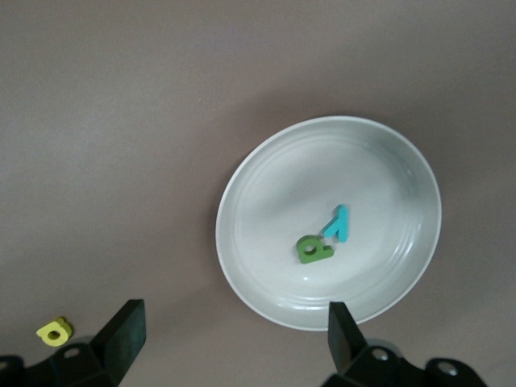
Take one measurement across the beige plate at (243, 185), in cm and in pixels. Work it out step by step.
Actual size: about 19.7 cm
Edges: (216, 246), (440, 199)
Size in the image = sqrt((440 - 216)^2 + (246 - 199)^2) = 229 px
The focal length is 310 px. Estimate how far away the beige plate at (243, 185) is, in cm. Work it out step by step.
Depth = focal length * actual size / size in the image = 310 * 19.7 / 229 = 26.7 cm
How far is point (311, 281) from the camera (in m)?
0.305
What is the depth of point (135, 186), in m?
0.272
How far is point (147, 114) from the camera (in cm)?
25.7
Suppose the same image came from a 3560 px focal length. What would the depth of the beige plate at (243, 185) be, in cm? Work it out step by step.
Depth = focal length * actual size / size in the image = 3560 * 19.7 / 229 = 306.3 cm
